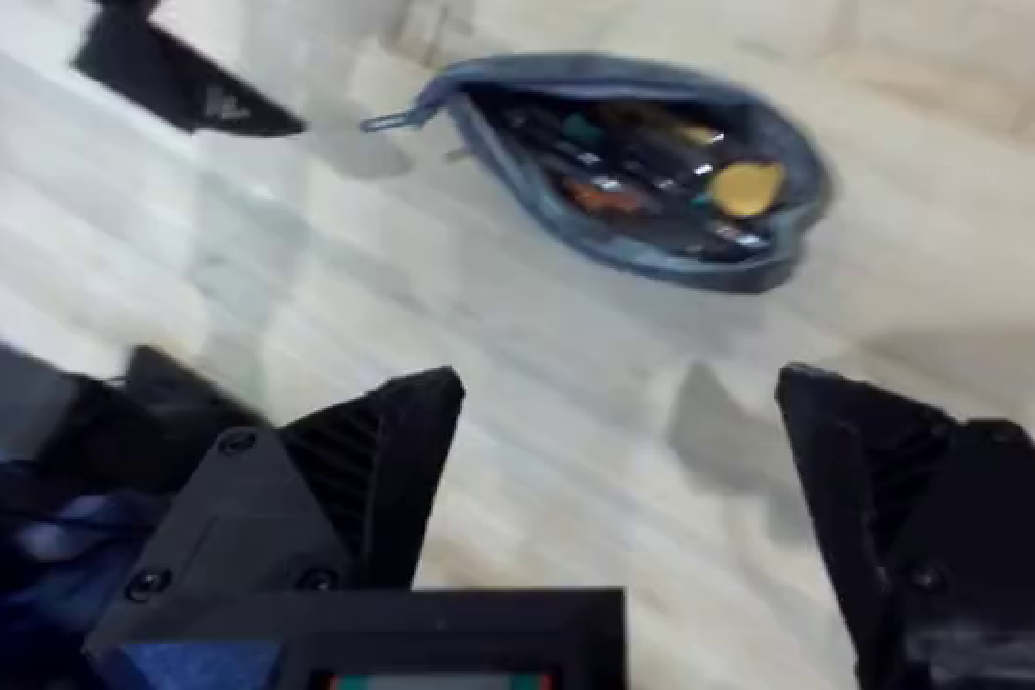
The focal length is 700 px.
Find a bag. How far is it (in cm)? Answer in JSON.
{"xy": [564, 75], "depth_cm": 35.9}
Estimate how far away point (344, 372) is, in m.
0.506
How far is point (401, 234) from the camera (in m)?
0.491
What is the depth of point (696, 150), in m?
0.409
